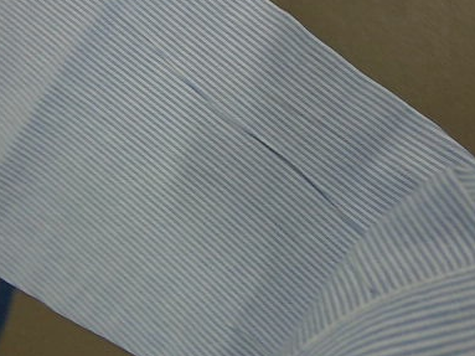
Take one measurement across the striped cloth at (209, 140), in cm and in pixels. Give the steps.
Real span: about 16.3 cm
Opposite edges: (74, 321), (297, 24)
Span in the image = sqrt((297 - 74)^2 + (321 - 24)^2) = 371 px
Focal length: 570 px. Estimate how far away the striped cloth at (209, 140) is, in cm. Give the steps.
Distance from the camera = focal length * real span / span in the image = 570 * 16.3 / 371 = 25.0 cm
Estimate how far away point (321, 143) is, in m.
0.245
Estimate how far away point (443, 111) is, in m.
0.239
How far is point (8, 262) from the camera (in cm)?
25.9
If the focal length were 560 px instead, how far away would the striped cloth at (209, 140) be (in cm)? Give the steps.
Distance from the camera = focal length * real span / span in the image = 560 * 16.3 / 371 = 24.6 cm
